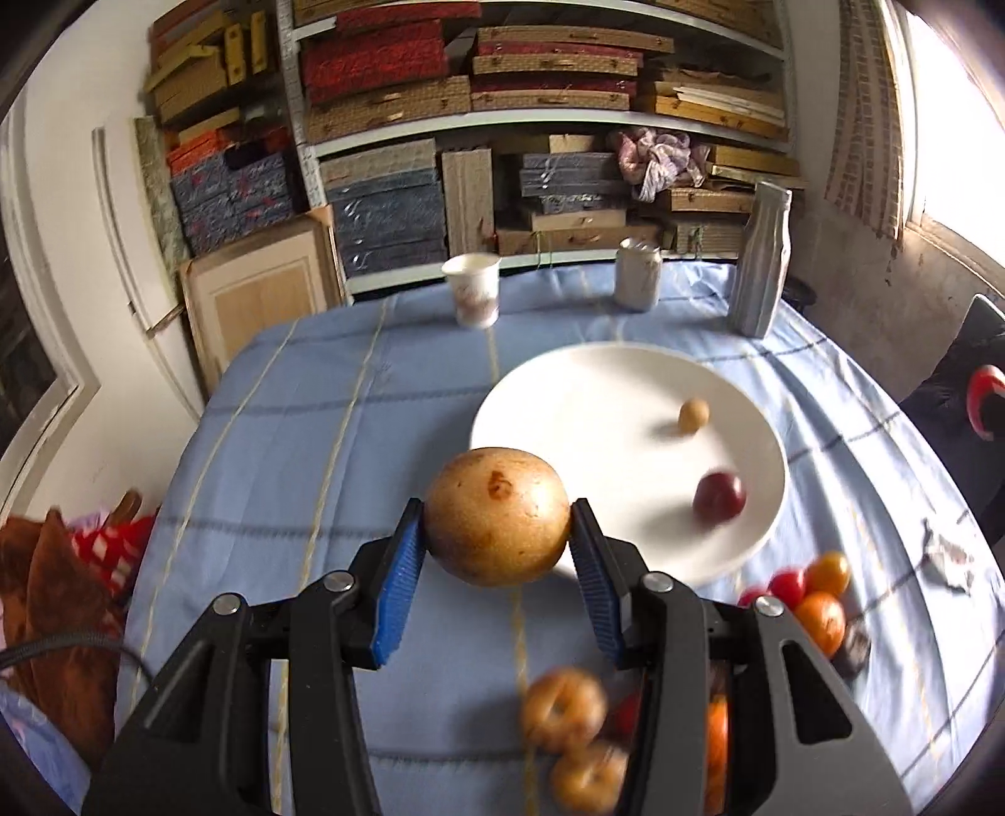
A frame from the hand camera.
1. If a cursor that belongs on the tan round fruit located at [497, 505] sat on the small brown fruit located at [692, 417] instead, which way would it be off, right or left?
right
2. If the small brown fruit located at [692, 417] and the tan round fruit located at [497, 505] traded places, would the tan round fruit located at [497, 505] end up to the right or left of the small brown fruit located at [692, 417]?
right
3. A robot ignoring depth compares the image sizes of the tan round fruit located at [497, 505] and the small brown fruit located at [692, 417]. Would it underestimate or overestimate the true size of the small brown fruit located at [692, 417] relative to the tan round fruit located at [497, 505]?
underestimate
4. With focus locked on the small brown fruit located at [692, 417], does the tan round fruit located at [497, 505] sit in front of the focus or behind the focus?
in front of the focus
